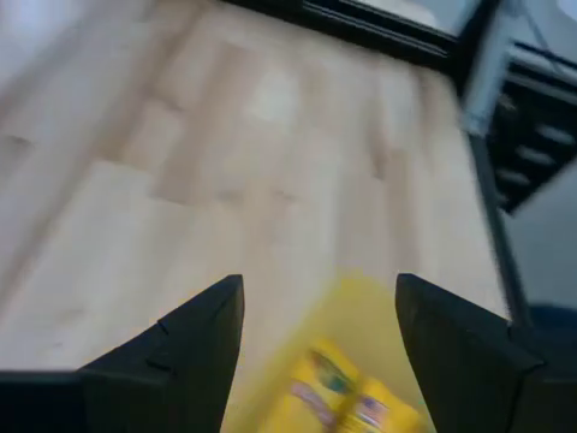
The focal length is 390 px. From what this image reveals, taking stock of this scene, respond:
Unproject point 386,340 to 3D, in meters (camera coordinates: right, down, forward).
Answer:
(0.060, 0.076, 0.238)

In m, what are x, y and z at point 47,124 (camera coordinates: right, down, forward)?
(-0.176, -0.067, 0.281)

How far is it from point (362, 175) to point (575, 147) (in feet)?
1.30

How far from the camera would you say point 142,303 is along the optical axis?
0.22 m

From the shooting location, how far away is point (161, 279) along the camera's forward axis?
0.23 m

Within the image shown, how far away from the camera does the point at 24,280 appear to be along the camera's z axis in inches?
8.39

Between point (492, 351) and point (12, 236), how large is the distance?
0.25m

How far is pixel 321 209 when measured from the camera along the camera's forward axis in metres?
0.30

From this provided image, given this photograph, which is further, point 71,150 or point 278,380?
point 71,150

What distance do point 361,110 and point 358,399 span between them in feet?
0.93

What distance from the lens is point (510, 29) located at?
16.69 inches

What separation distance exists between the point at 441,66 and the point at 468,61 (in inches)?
1.29

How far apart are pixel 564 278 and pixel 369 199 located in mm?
1631

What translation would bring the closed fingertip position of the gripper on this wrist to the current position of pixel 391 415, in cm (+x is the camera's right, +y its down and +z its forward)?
(4.4, 8.4, 9.3)

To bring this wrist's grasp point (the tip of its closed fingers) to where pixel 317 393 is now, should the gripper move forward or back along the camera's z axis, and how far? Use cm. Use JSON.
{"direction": "forward", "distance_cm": 9.5}

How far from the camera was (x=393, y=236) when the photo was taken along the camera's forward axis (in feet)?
1.00

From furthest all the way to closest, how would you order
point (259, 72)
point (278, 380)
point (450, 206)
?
point (259, 72) > point (450, 206) > point (278, 380)

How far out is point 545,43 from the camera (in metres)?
0.59

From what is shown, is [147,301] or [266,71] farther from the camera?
[266,71]

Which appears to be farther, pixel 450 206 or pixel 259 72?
pixel 259 72

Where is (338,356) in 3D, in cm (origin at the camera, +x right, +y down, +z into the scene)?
(2.7, 7.7, 21.3)

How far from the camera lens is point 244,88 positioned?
0.37 metres

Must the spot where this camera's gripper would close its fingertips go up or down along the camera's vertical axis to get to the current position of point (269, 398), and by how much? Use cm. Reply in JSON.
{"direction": "down", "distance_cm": 7.8}

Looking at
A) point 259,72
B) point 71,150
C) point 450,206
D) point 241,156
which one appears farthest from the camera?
point 259,72

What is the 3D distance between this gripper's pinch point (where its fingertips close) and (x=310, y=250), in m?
0.17

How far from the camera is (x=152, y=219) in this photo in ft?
0.85

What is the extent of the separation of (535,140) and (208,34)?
0.46 meters
